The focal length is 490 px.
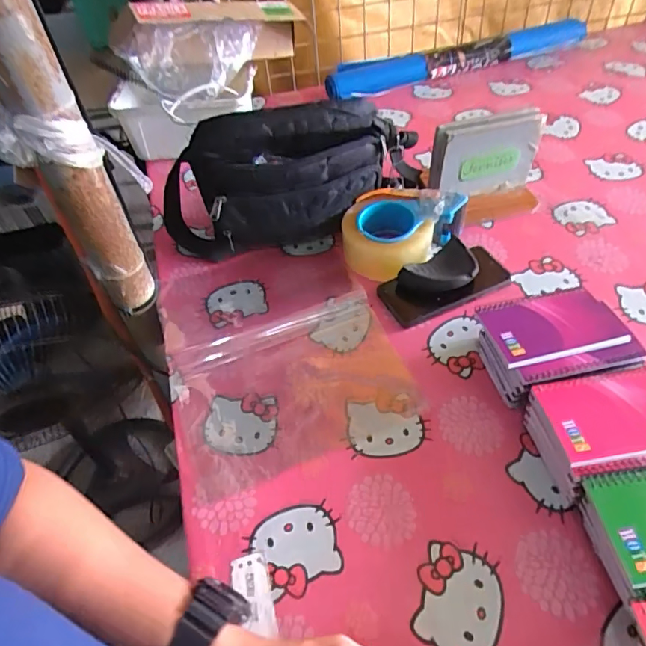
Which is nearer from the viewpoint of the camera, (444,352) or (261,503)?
(261,503)

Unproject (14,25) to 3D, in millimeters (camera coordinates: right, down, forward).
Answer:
(-256, -246, 404)

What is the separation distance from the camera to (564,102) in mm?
924

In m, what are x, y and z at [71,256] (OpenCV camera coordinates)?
(-0.747, -0.199, 1.446)

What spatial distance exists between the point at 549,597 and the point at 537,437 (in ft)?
0.454

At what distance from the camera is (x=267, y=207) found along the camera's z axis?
638 millimetres

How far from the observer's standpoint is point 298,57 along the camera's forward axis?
105.3cm

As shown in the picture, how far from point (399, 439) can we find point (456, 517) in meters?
0.092

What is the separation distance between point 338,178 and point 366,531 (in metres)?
0.426

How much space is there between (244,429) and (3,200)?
1720mm

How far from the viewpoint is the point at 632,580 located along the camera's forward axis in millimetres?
361

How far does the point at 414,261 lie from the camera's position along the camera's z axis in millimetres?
638

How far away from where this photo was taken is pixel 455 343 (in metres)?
0.578

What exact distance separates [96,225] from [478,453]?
0.475 m

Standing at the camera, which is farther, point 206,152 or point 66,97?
point 206,152

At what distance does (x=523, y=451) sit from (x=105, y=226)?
506mm

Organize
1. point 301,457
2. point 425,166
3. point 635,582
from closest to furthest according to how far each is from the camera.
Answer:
point 635,582
point 301,457
point 425,166

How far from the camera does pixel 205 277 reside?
0.680 meters

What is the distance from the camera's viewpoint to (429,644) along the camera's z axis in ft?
1.275

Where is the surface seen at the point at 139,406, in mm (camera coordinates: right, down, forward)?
(-585, 266, 1553)

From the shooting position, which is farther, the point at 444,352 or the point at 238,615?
the point at 444,352

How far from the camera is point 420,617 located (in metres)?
0.401

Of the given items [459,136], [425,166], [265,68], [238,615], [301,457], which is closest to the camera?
[238,615]
